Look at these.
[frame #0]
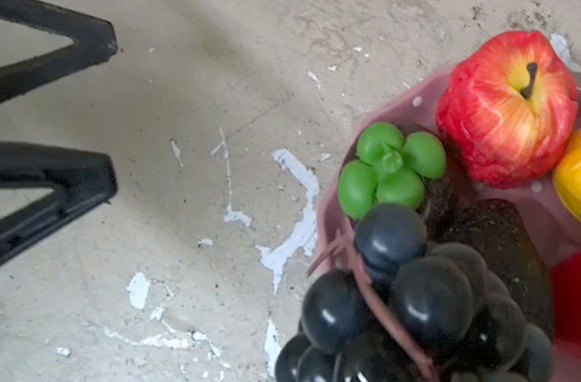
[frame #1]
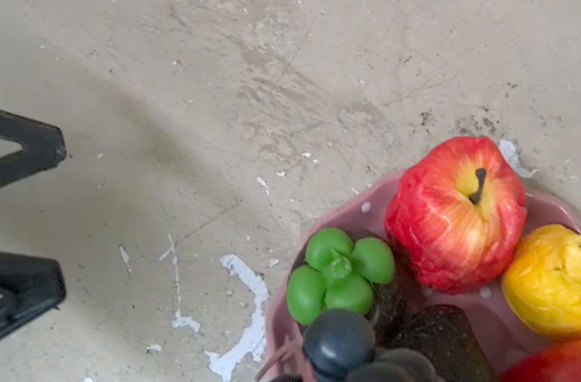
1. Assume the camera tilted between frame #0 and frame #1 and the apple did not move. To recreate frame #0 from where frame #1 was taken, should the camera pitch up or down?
down
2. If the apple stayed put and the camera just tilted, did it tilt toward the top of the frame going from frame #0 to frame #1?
yes
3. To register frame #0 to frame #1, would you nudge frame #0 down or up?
down
